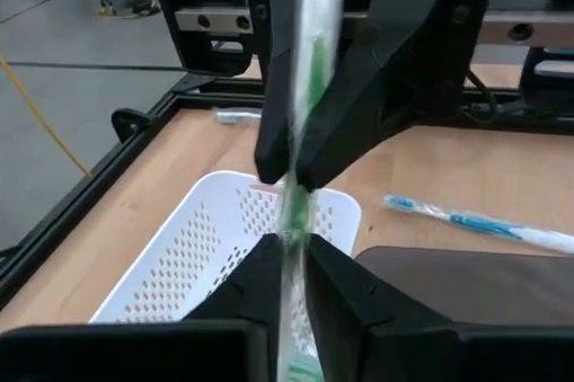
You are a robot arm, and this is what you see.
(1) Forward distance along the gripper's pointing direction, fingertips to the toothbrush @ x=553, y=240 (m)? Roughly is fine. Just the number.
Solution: 0.18
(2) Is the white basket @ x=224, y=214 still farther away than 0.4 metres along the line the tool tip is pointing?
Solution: No.
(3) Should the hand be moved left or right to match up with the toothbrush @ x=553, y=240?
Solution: right
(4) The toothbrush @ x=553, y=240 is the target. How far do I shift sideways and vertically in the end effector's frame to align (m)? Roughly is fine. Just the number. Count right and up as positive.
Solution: 0.25, -0.10
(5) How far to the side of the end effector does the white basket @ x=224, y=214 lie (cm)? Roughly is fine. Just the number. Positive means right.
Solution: -4
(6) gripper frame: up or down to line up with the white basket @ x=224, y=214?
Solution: down
